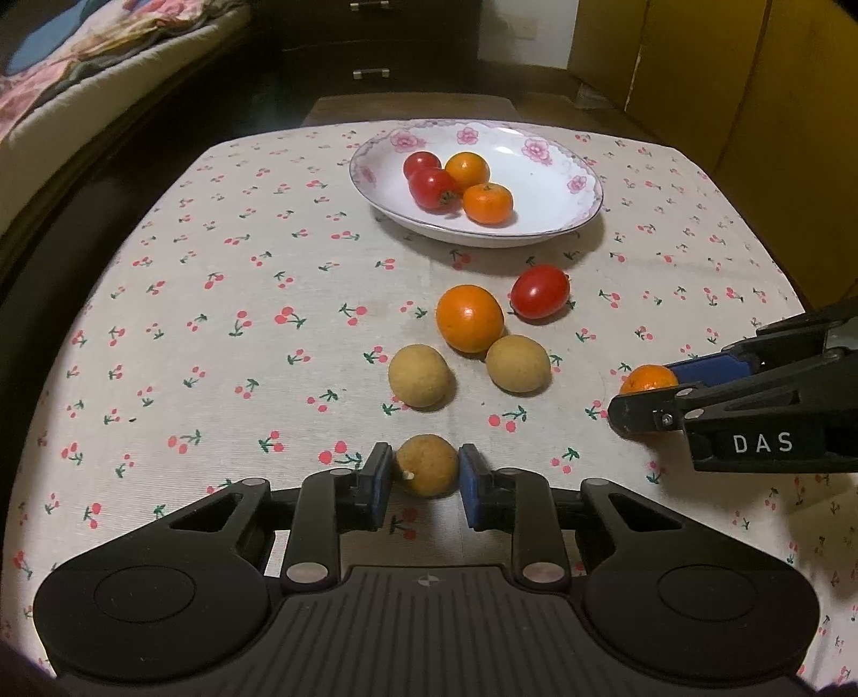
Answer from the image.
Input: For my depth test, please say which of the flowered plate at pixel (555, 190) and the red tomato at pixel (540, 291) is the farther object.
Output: The flowered plate is further.
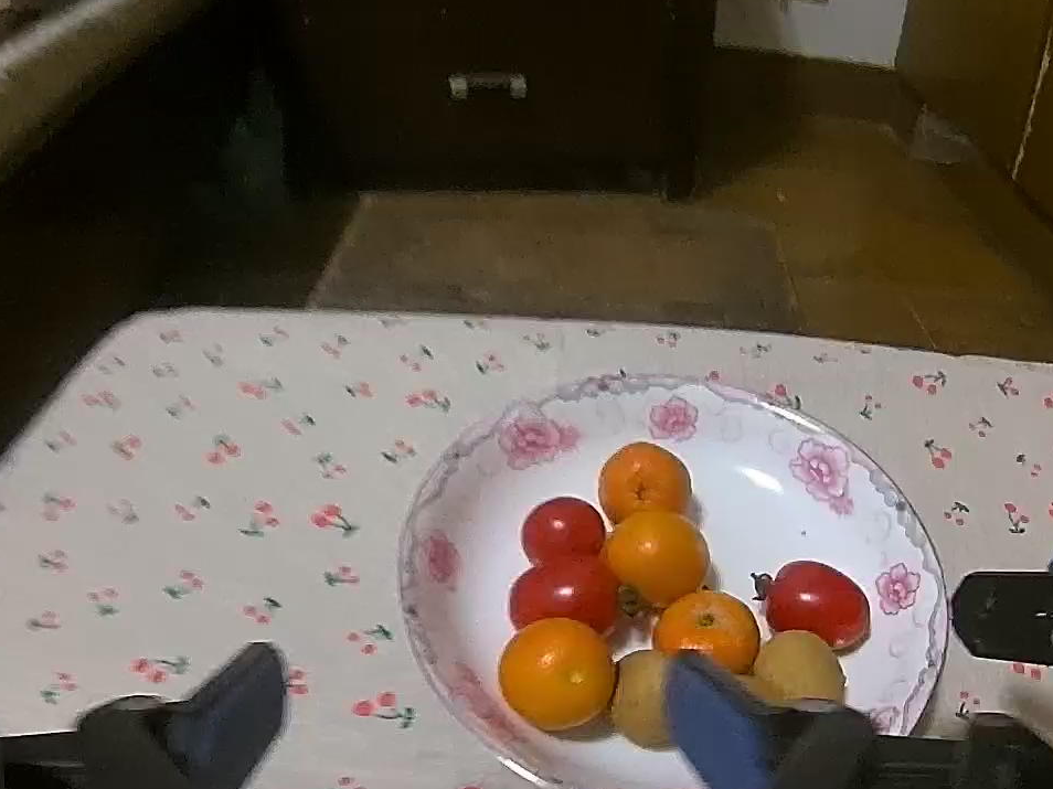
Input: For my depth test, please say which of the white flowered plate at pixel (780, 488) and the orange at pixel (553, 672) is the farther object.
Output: The white flowered plate is further.
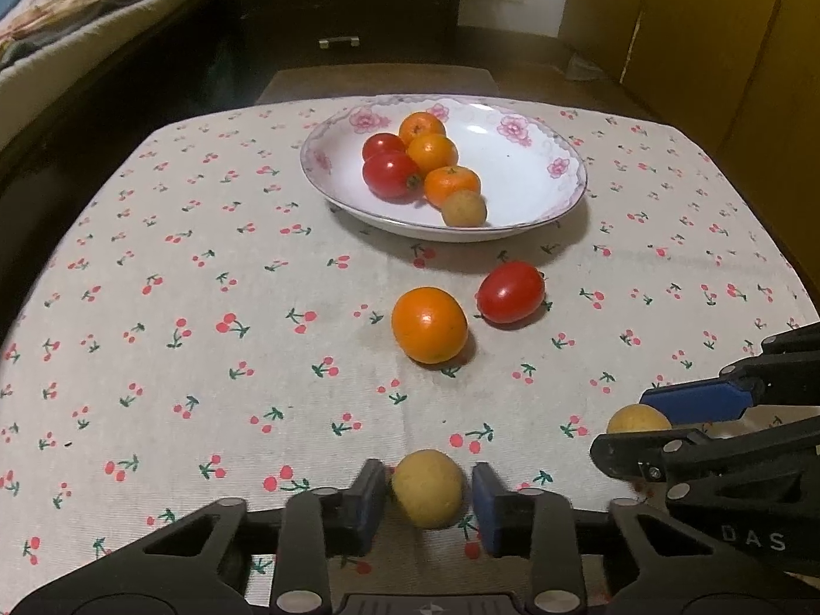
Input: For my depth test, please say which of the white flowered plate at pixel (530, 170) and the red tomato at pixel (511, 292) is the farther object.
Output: The white flowered plate is further.
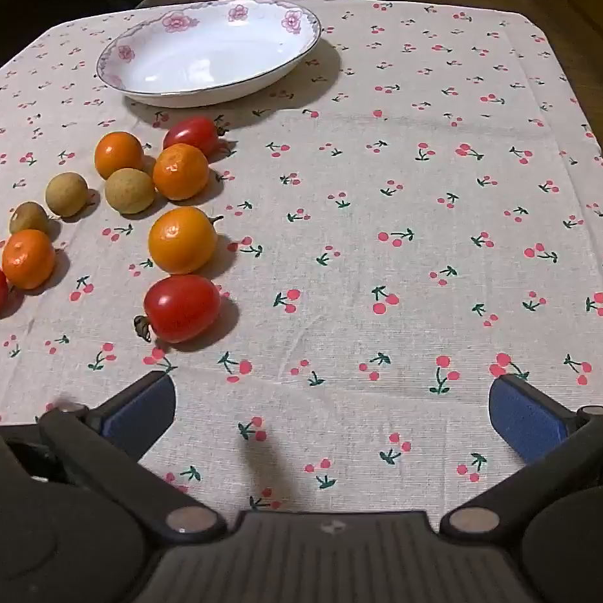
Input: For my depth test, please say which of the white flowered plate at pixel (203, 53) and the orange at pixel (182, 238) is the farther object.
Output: The white flowered plate is further.
